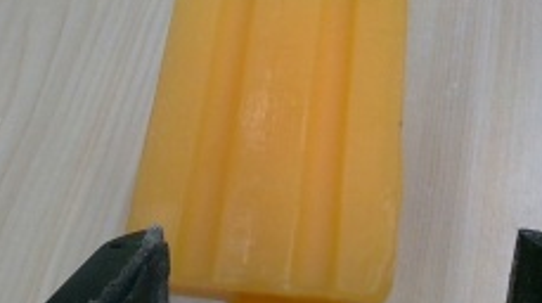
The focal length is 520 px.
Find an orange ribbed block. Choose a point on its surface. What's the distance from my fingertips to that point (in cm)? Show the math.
Where the fingertips would meet: at (337, 264), depth ≈ 11.4 cm
Orange ribbed block: at (266, 188), depth ≈ 13.4 cm
Forward = object depth − fingertip depth = 13.4 − 11.4 = 2.0 cm
Right of the fingertips ≈ -1.7 cm
Down from the fingertips ≈ -1.8 cm
Total distance = √(forward² + right² + down²) = √(2.0² + (-1.7)² + (-1.8)²) = 3.2 cm
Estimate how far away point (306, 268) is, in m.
0.127
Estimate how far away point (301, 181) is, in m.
0.134
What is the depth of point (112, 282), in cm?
7.7
